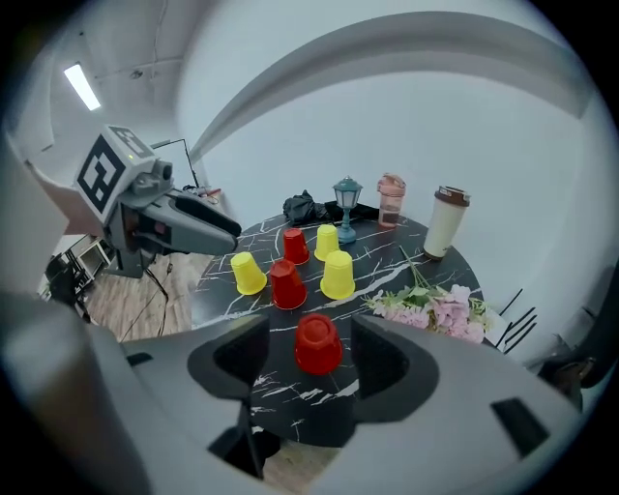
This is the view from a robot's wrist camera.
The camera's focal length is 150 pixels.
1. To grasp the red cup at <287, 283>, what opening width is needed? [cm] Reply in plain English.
To grasp the red cup at <287, 283>, the gripper must open about 5.6 cm.
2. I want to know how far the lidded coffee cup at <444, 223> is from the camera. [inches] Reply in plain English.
The lidded coffee cup at <444, 223> appears at a camera distance of 11.0 in.
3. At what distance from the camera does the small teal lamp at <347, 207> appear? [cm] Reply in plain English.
From the lens, the small teal lamp at <347, 207> is about 39.1 cm away.
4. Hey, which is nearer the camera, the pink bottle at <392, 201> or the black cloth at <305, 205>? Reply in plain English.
For the pink bottle at <392, 201> versus the black cloth at <305, 205>, closer to the camera is the pink bottle.
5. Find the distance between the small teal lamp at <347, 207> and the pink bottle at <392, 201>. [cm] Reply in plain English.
Measured in 3D, the distance from the small teal lamp at <347, 207> to the pink bottle at <392, 201> is 19.2 cm.
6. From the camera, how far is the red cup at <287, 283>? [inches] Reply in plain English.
The red cup at <287, 283> has a depth from the camera of 9.8 in.
